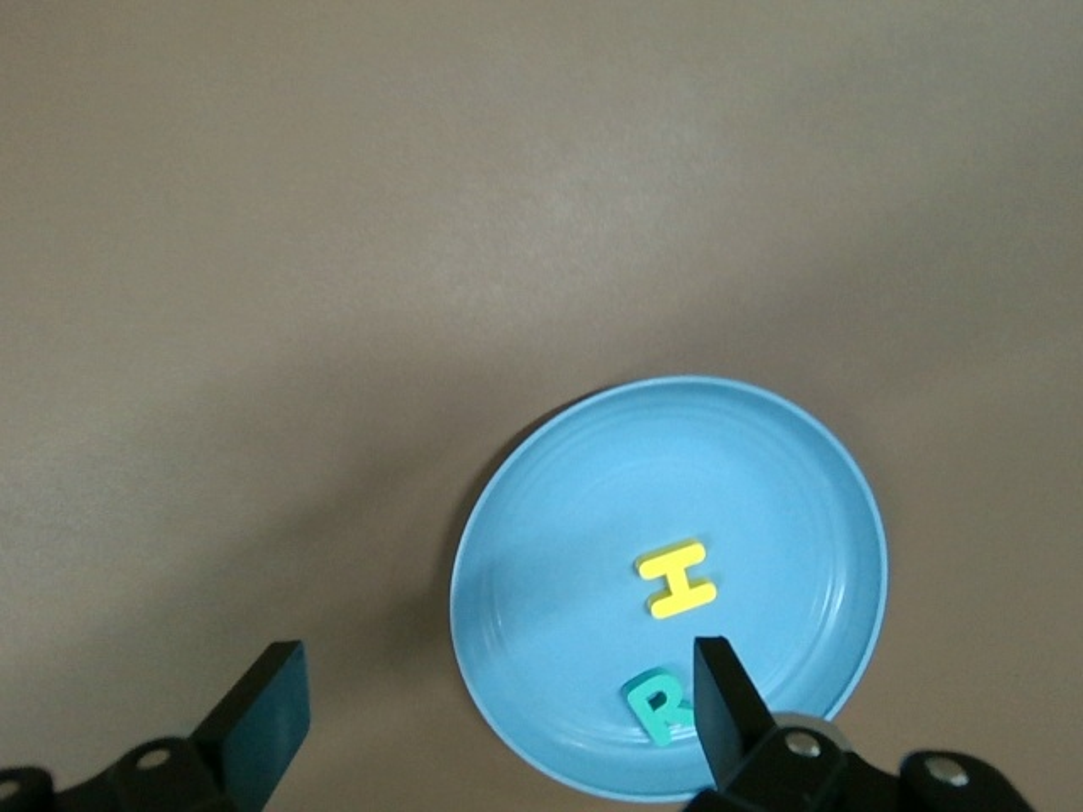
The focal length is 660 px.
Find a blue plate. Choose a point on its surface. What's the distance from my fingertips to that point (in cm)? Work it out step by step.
Where the fingertips would meet: at (501, 647), depth ~ 16.4 cm
Blue plate: at (655, 464), depth ~ 29.7 cm
Ahead = object depth - fingertip depth = 29.7 - 16.4 = 13.3 cm
Right of the fingertips ~ 6.1 cm
Down from the fingertips ~ -3.5 cm
Straight-line distance = sqrt(ahead**2 + right**2 + down**2) = sqrt(13.3**2 + 6.1**2 + (-3.5)**2) = 15.0 cm
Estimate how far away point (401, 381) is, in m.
0.286
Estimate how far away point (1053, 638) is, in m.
0.340
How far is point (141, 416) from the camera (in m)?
0.276
